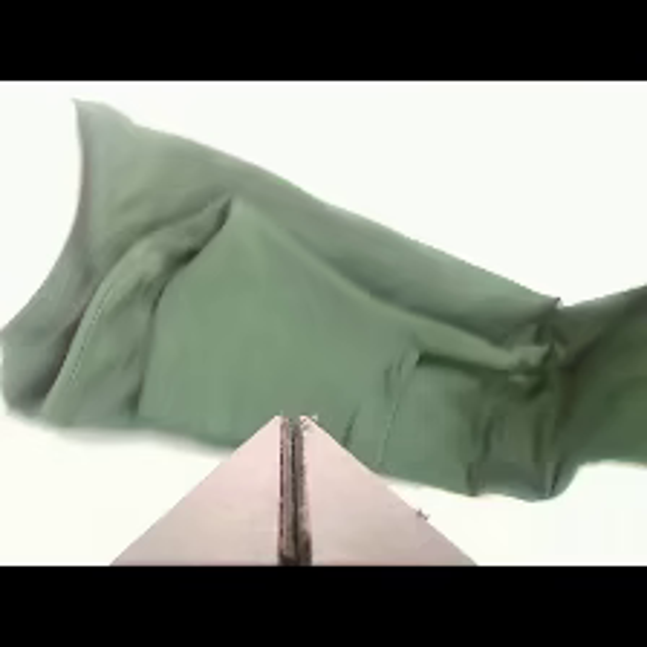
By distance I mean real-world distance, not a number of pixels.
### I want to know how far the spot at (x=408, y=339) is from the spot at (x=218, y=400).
13.3 cm

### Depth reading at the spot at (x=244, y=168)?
41.1 cm

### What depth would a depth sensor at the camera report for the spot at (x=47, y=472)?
37.5 cm

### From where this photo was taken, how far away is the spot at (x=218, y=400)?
39.7 cm

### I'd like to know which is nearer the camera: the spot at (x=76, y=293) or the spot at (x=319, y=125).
The spot at (x=76, y=293)

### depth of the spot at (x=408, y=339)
45.0 cm

